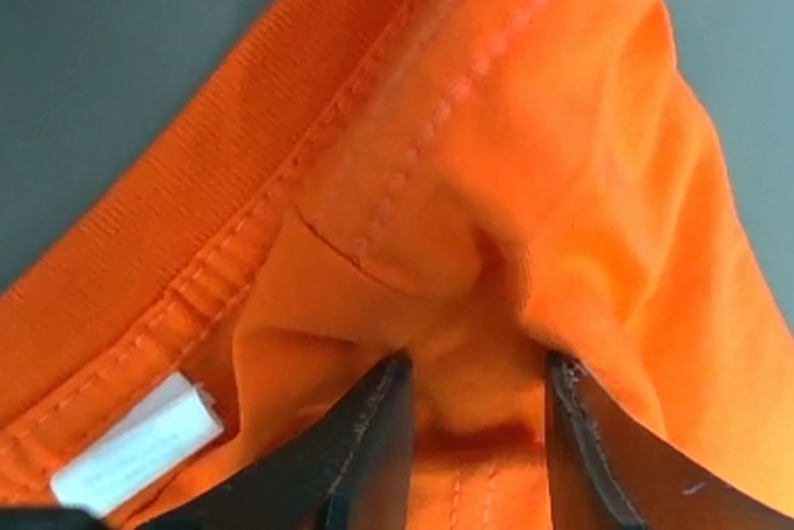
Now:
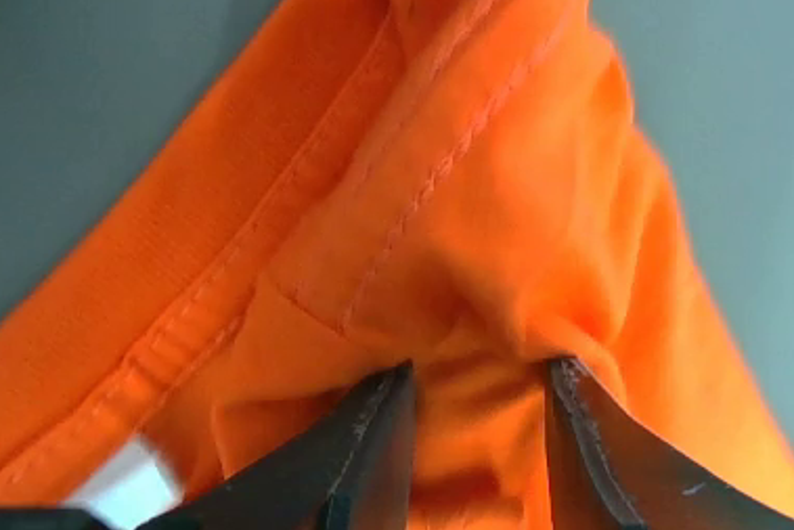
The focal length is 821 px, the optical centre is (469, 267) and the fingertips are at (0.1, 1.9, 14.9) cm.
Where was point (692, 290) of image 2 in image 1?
[736, 251]
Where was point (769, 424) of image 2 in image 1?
out of view
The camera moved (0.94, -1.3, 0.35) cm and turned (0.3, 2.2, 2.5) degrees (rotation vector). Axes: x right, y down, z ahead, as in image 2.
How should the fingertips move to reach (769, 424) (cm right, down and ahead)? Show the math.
Same point in image 1: out of view, so can't triangulate
Depth by eye ~ 18.9 cm
Right of the camera = (x - centre x) * depth / focal length = (769 - 469) * 18.9 / 821 = 6.9 cm
Down from the camera = (y - centre y) * depth / focal length = (424 - 267) * 18.9 / 821 = 3.6 cm
Offset = (right, down, depth) - fingertips = (6.9, 3.6, 18.9) - (0.1, 1.9, 14.9) = (6.8, 1.7, 4.0) cm
Between the fingers? no
